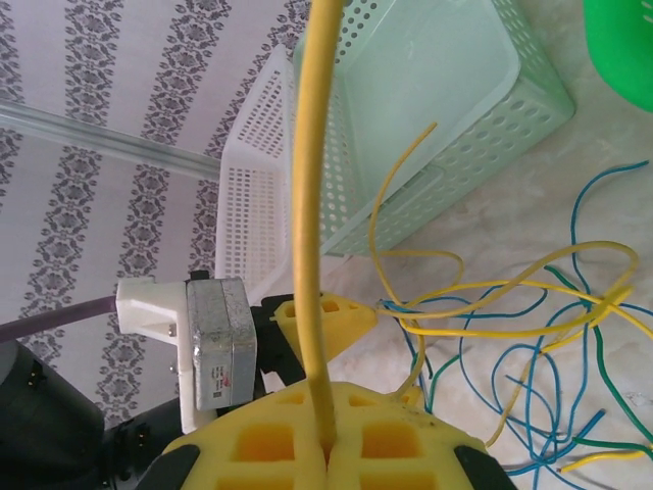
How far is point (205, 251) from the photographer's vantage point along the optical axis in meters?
0.88

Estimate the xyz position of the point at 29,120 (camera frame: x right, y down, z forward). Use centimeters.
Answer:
(-56.4, -24.3, 75.2)

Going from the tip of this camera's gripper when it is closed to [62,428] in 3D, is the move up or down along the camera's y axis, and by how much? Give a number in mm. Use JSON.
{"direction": "down", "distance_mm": 41}

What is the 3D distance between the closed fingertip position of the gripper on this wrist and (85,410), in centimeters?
15.0

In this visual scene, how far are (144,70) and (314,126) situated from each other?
29.73 inches

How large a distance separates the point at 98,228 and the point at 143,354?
0.26m

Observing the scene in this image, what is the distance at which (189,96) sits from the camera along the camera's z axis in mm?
734

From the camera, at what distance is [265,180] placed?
0.73m

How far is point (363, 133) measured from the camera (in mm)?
516

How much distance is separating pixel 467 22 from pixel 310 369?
42.2 cm

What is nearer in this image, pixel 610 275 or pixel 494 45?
pixel 610 275

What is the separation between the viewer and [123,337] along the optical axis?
74.2cm

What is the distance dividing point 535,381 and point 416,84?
0.32m

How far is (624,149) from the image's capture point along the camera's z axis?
24.8 centimetres

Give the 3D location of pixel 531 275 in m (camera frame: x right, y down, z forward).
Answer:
(0.147, 0.019, 0.288)

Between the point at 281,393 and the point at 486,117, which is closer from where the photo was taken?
the point at 281,393

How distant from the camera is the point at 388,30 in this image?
0.51 meters

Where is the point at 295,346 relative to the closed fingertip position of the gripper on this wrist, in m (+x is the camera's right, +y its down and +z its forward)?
(-0.019, 0.023, 0.147)

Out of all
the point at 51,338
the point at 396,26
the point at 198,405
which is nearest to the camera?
the point at 198,405

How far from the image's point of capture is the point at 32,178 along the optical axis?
0.74 m

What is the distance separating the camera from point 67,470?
0.566ft

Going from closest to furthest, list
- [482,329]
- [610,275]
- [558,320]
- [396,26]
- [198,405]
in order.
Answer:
[198,405], [610,275], [558,320], [482,329], [396,26]

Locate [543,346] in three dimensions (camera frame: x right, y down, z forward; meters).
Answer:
(0.147, 0.066, 0.271)

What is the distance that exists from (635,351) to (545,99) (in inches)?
6.38

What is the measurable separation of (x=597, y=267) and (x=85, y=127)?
2.913 feet

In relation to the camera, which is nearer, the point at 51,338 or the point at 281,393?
the point at 281,393

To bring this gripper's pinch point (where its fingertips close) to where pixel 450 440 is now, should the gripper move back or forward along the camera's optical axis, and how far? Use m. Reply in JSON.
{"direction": "back", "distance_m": 0.029}
